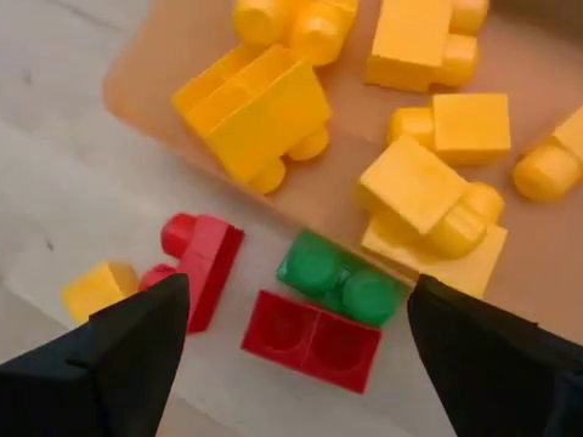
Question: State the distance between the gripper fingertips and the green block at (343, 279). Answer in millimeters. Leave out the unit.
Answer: 115

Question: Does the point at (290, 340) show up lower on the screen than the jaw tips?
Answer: Yes.

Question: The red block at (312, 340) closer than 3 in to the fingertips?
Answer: No.

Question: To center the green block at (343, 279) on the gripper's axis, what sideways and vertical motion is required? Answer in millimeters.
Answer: right 33 and down 52

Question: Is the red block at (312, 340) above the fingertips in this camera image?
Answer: No.

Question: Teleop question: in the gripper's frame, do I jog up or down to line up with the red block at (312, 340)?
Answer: down

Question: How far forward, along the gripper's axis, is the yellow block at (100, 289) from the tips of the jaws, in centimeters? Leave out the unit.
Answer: 10.0

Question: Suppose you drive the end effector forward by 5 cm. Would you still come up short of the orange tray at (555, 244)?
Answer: Yes.

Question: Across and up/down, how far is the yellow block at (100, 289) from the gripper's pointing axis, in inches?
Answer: left 4.1 and down 2.4

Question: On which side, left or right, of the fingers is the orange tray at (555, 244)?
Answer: right

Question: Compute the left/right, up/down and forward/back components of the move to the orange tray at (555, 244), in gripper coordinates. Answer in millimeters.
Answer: right 157, down 36 and forward 109

